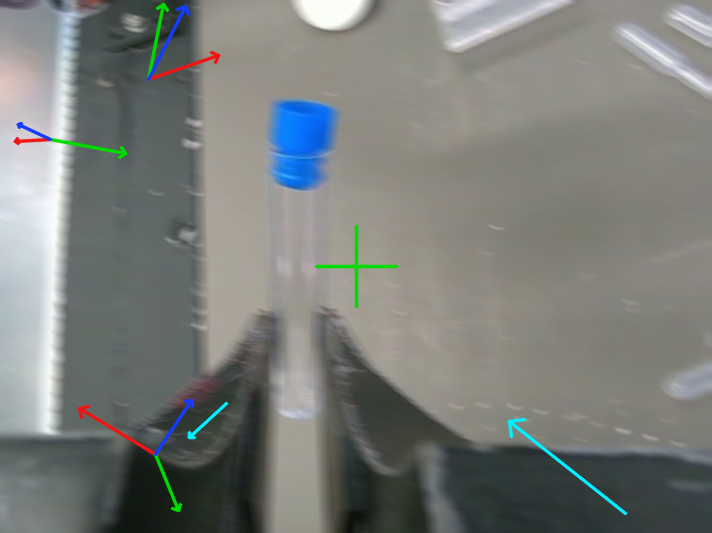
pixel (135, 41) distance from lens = 0.426 m
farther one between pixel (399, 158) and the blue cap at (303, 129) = Pixel (399, 158)
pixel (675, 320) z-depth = 0.293 m
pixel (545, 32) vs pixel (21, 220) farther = Pixel (21, 220)
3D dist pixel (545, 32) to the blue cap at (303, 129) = 0.283 m
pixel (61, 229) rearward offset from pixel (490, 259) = 0.088 m
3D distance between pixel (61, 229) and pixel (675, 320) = 0.403 m
